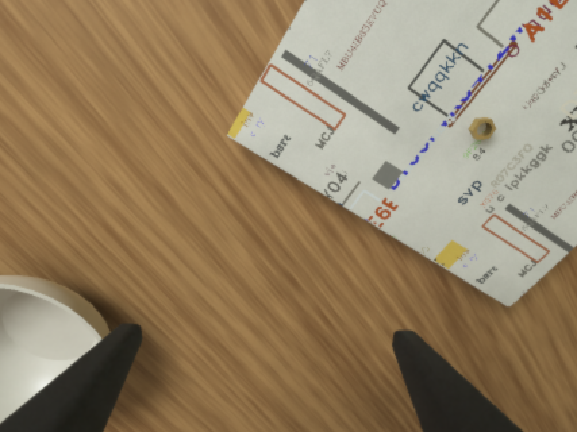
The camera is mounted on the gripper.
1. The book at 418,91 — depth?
About 17.7 centimeters
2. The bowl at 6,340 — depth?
About 24.8 centimeters
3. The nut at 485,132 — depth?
About 18.4 centimeters
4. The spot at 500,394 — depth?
About 28.7 centimeters
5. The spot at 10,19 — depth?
About 17.4 centimeters
